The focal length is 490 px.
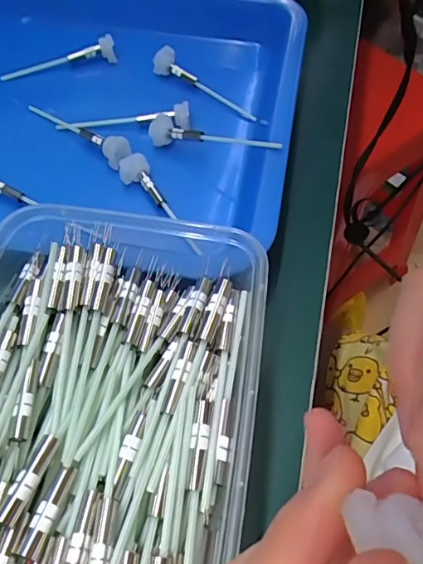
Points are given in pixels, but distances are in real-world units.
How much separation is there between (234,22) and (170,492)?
346mm

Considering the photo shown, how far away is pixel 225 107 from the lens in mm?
337

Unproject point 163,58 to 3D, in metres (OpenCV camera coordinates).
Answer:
(-0.034, -0.158, 0.343)

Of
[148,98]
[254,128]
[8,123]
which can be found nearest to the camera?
[254,128]

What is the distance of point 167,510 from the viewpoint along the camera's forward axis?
0.501 ft

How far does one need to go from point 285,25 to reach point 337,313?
756 millimetres

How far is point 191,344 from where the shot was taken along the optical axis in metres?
0.181

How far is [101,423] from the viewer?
169mm

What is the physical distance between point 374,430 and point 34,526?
1.198ft

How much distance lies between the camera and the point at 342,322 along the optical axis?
1.038 m

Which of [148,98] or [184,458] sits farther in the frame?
[148,98]

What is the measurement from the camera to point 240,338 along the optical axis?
0.612ft

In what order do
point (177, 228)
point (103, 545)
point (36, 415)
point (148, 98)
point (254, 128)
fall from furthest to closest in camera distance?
1. point (148, 98)
2. point (254, 128)
3. point (177, 228)
4. point (36, 415)
5. point (103, 545)

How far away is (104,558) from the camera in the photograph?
144mm

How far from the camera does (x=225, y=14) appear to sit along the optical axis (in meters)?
0.371

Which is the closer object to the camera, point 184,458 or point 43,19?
point 184,458

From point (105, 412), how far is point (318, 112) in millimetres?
259

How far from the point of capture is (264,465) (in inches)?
8.70

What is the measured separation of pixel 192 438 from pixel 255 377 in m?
0.029

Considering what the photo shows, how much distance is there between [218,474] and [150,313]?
68mm

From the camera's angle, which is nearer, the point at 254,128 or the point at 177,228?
the point at 177,228

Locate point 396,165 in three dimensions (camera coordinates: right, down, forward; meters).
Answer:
(0.316, -0.199, 0.830)

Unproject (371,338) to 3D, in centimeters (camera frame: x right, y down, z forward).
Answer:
(18.5, 6.5, 56.7)
